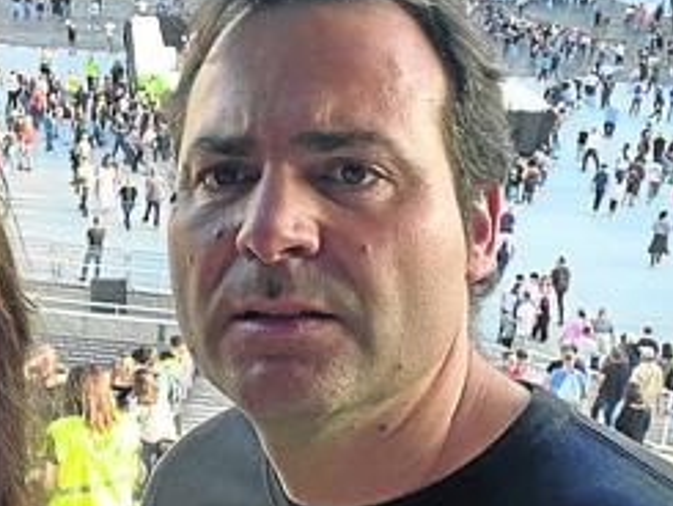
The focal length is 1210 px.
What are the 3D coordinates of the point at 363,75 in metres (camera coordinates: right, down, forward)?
(0.03, -0.23, 1.64)

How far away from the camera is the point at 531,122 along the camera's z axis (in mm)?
21399

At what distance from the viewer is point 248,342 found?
1563 millimetres

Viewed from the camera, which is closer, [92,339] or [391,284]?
[391,284]

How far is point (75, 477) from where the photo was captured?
5071 millimetres

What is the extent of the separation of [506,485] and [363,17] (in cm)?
65

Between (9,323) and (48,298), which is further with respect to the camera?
(48,298)

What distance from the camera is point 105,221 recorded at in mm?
19070

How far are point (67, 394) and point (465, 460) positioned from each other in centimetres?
406

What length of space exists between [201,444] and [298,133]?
0.80m

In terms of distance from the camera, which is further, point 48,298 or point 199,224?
point 48,298

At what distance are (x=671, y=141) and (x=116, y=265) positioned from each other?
14.1 m

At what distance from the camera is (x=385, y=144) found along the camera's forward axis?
5.29ft

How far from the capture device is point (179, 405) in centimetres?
1009

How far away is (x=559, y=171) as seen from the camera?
25208 mm

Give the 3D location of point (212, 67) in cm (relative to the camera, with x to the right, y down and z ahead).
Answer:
(-18, -26, 172)

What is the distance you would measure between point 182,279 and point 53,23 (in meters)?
35.2

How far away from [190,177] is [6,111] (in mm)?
22923

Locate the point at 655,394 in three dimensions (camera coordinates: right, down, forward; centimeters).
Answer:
(263, 118, 1016)

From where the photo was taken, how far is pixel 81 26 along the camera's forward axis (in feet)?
115

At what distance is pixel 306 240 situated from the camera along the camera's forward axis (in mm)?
1553
